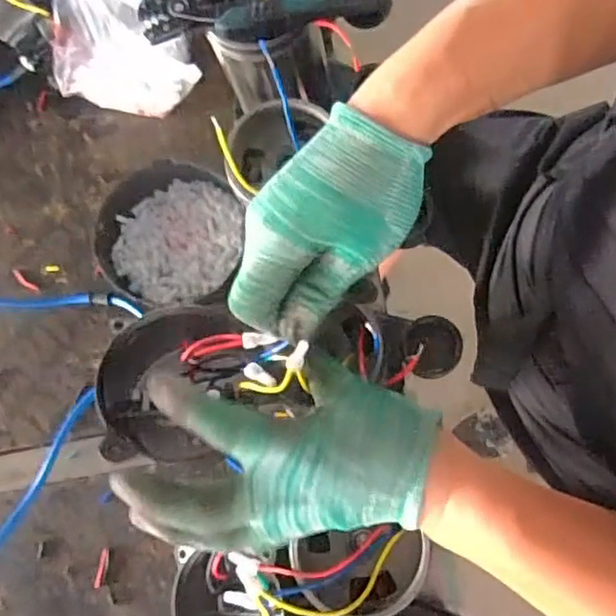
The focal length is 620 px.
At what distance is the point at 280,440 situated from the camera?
32.4 centimetres

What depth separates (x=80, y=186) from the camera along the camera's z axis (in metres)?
0.682

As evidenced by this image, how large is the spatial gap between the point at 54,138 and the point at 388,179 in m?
0.505

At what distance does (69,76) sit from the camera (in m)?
0.685

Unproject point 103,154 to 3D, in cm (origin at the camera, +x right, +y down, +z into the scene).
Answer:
(-20.8, -16.2, 68.9)

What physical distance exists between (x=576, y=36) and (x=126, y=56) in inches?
18.92

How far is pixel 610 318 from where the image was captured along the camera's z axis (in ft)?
1.058

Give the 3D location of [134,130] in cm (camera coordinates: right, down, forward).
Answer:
(-17.8, -18.9, 69.3)

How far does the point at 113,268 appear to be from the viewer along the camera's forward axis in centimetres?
61.6

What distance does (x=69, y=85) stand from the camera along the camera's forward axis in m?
0.695

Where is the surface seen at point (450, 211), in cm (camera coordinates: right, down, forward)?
(18.1, -11.8, 74.7)

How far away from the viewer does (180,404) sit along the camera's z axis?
0.316 m

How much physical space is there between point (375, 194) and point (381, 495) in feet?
0.532

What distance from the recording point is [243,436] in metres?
0.321

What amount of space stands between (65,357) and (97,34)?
0.323 meters

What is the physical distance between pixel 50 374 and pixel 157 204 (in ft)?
0.649

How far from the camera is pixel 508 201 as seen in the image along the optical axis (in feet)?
1.867
